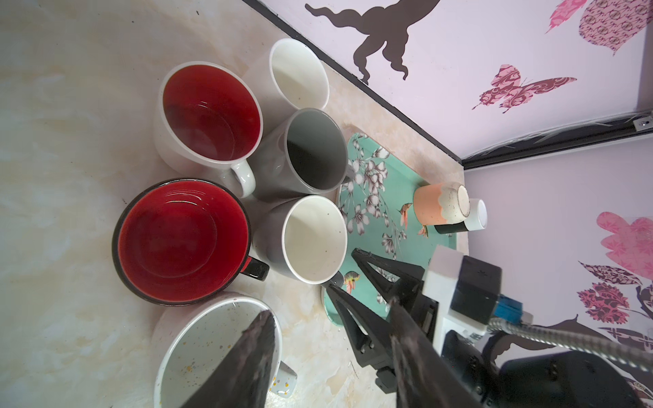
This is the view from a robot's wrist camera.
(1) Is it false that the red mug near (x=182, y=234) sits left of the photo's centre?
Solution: no
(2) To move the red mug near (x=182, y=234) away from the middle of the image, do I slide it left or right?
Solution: left
